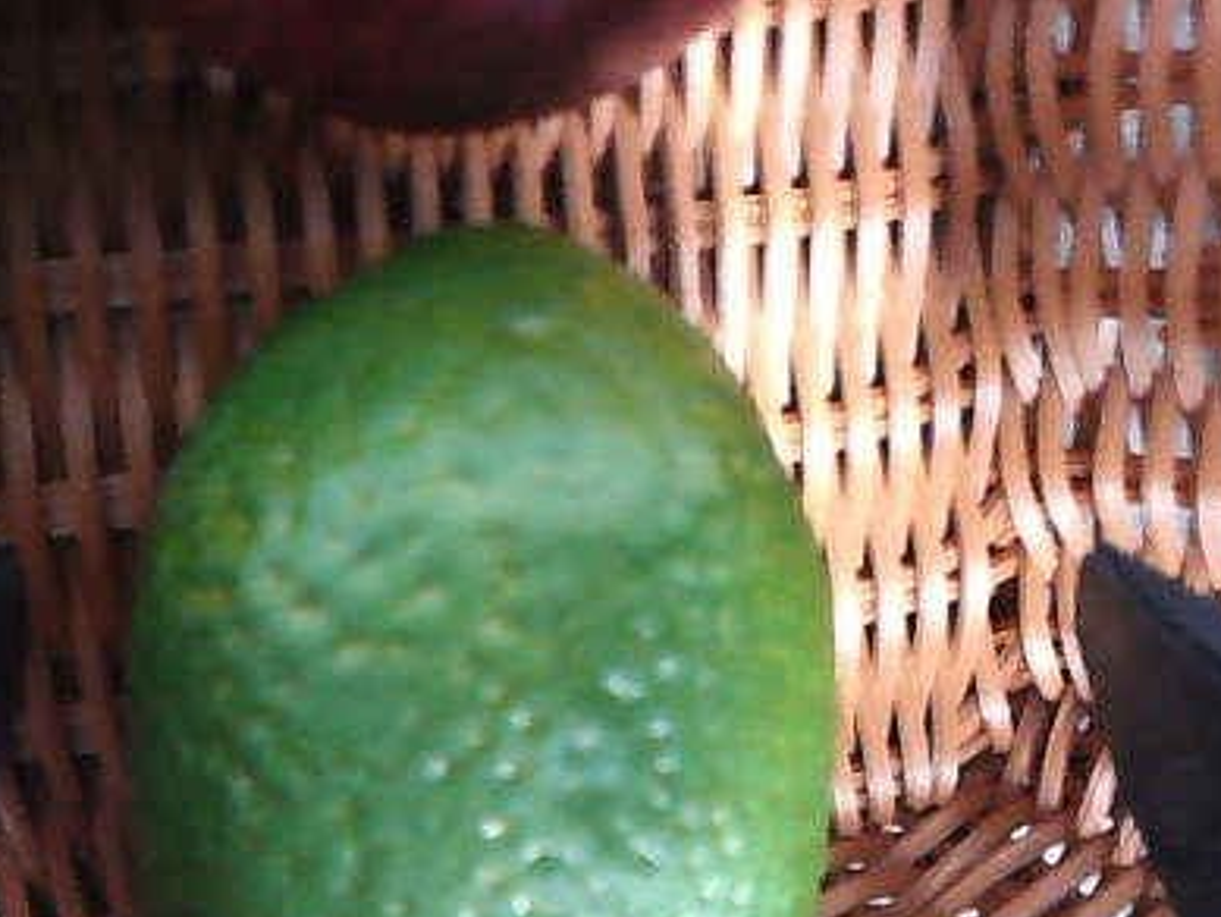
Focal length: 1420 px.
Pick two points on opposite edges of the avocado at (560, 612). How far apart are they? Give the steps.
Real span ≈ 5.5 cm
Opposite edges: (133, 612), (830, 612)
Span in the image = 830 - 133 = 697 px
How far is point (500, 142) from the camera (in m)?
0.147
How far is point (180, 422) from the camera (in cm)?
14.4
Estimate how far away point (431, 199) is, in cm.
14.6
